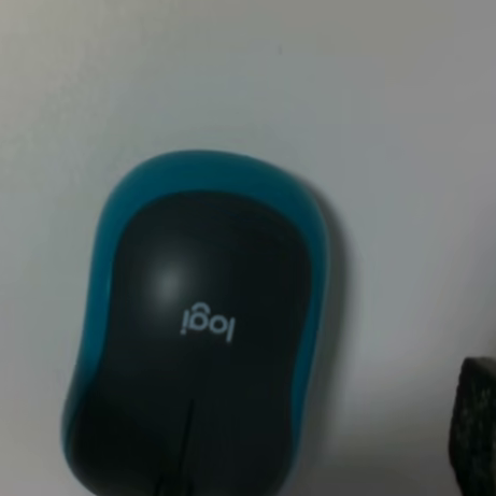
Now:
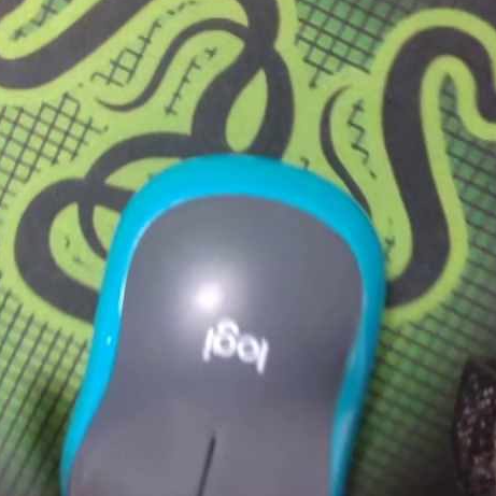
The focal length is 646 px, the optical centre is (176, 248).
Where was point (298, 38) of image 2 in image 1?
out of view
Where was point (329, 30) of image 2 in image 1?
out of view
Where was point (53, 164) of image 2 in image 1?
out of view
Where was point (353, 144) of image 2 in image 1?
out of view
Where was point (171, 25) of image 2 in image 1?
out of view
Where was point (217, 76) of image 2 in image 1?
out of view
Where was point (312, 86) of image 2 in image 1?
out of view
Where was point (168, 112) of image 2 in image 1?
out of view
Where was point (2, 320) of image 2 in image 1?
out of view
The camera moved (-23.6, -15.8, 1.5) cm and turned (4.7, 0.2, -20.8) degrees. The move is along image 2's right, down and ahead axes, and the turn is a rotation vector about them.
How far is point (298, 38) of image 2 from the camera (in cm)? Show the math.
In image 1: out of view, so can't triangulate
Estimated depth ≈ 13.8 cm
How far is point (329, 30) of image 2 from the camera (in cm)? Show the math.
In image 1: out of view, so can't triangulate
Estimated depth ≈ 13.8 cm
